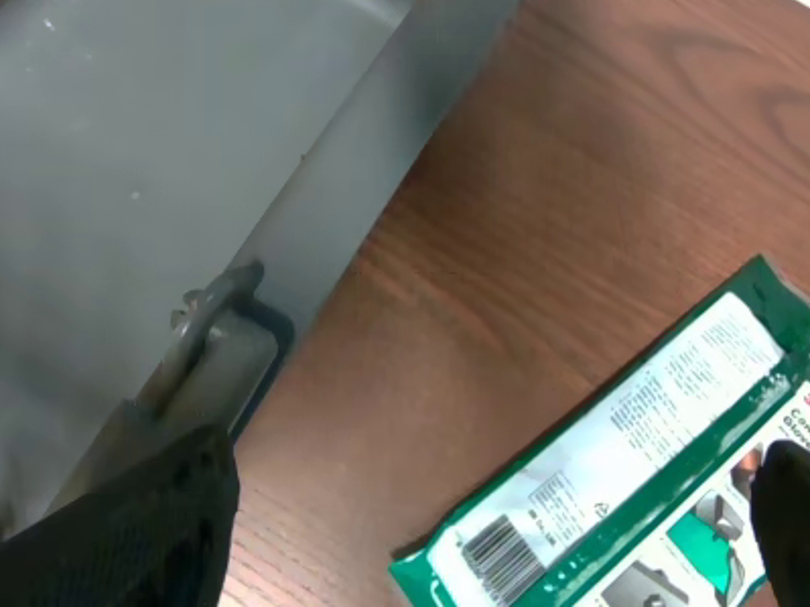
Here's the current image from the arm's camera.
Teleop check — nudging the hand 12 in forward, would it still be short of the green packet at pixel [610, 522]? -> no
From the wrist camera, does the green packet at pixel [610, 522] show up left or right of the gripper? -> right
